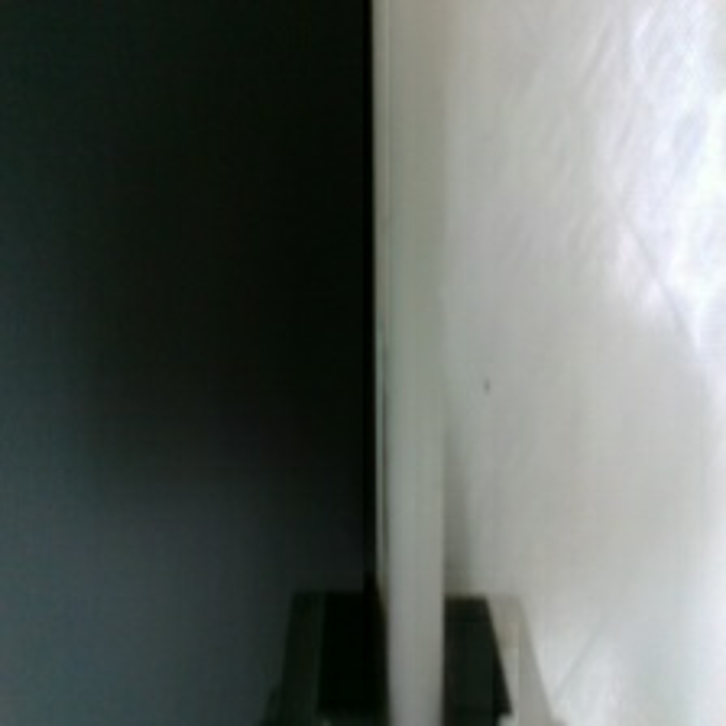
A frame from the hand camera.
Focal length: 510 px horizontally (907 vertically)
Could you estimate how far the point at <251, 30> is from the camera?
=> About 4.3 inches
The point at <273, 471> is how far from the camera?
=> About 4.8 inches
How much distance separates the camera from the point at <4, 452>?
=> About 4.7 inches
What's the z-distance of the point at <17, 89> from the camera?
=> About 4.3 inches
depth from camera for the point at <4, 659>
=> About 4.9 inches
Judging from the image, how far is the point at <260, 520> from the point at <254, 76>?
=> About 2.3 inches
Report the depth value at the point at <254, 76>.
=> About 4.4 inches
